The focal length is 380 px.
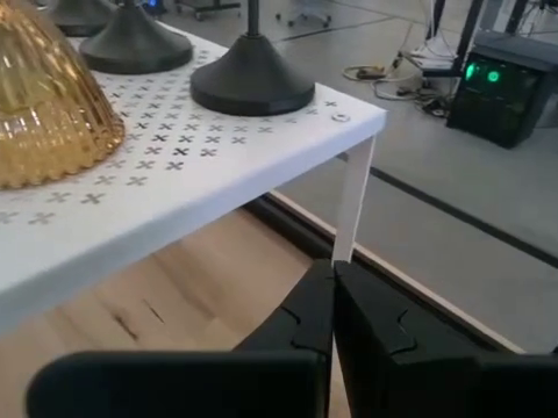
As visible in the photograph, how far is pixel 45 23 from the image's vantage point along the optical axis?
0.445 feet

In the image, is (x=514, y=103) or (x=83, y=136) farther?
(x=514, y=103)

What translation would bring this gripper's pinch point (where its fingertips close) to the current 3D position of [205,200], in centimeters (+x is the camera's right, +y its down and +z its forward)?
(-4.2, -2.2, 2.9)

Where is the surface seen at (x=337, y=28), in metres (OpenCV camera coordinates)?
(0.672, -2.059, 4.286)

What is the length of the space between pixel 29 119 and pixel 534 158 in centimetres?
262.8

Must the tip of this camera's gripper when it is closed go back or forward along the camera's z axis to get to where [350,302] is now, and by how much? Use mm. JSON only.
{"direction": "back", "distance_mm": 29}

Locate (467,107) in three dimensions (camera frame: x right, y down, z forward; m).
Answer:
(1.216, -0.654, 2.375)

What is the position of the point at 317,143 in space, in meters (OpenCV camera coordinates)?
(0.018, -0.030, 0.172)

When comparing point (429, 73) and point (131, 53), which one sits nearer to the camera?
point (131, 53)

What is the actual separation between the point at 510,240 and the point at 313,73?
212.3 centimetres

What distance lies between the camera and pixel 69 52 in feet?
0.461

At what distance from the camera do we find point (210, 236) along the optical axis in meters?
0.343

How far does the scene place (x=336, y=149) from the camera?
182mm

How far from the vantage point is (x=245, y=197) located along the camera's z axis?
0.151 metres

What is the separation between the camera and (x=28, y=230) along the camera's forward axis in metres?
0.118

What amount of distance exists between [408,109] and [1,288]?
2845 mm

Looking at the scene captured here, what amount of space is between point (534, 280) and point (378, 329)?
1697 millimetres

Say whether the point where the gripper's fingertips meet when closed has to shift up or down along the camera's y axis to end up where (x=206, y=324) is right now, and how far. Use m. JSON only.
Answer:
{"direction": "down", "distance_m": 0.063}

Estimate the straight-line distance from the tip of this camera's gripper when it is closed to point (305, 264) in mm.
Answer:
213

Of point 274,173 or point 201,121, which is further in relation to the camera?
point 201,121

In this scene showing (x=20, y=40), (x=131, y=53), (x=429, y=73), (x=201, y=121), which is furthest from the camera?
(x=429, y=73)

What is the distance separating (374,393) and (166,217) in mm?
88

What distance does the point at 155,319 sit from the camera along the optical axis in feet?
0.894

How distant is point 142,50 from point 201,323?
0.182 m

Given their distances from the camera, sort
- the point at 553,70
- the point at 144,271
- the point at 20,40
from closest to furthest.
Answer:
1. the point at 20,40
2. the point at 144,271
3. the point at 553,70

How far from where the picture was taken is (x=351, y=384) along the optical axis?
0.081 metres

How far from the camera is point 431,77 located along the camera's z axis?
2.991m
